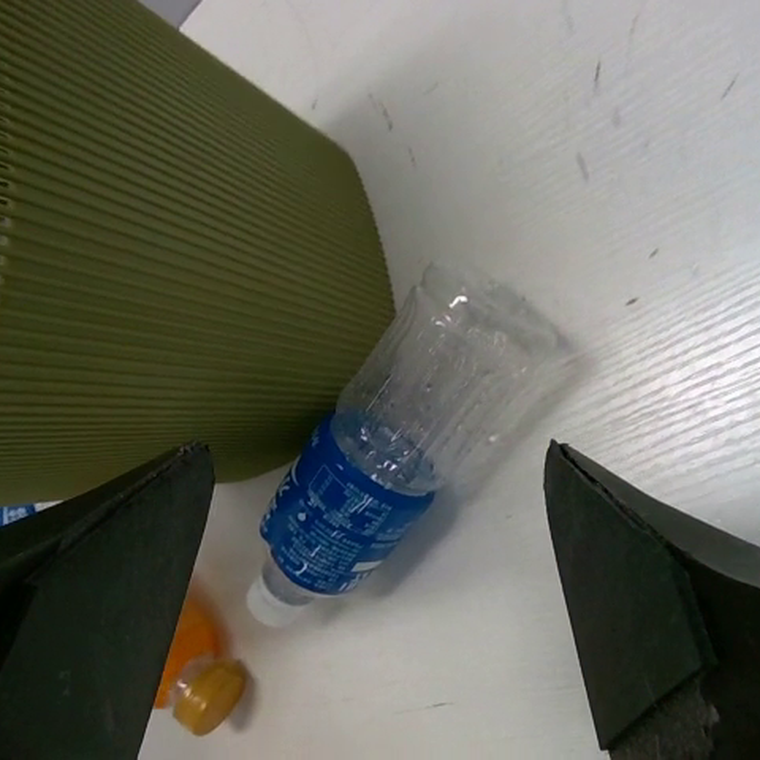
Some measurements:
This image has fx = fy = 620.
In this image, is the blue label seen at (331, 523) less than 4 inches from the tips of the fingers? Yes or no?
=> no
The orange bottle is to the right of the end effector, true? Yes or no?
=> no
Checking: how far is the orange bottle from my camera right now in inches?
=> 14.3
